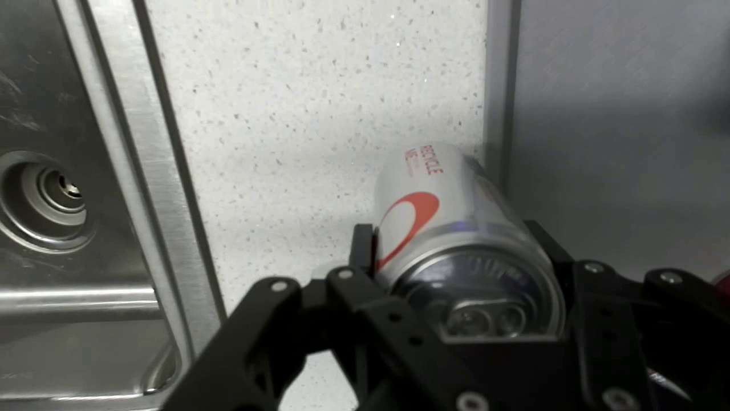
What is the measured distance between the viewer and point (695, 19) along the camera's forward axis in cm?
22.5

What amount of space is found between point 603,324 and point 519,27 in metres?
0.186

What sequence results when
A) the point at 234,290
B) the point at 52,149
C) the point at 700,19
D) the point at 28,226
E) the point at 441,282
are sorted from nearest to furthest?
the point at 441,282 → the point at 700,19 → the point at 234,290 → the point at 52,149 → the point at 28,226

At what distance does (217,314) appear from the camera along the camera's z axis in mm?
317

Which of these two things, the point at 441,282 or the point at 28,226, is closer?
the point at 441,282

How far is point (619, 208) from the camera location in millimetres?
274

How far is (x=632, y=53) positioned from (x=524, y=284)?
0.181 metres

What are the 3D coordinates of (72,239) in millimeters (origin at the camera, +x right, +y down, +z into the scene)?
(-326, 43, 459)

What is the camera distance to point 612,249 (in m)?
0.288

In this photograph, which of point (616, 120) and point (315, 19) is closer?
point (315, 19)

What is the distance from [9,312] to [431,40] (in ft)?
1.724

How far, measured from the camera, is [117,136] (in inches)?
10.15

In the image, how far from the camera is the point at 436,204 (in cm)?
14.6

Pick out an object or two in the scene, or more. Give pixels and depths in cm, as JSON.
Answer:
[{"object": "can", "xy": [450, 194], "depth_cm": 15.0}]

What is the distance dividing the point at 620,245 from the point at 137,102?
0.325 metres

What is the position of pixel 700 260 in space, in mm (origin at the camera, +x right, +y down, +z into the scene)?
(232, 41, 291)

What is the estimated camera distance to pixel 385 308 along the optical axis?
0.098 metres

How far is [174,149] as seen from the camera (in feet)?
0.851
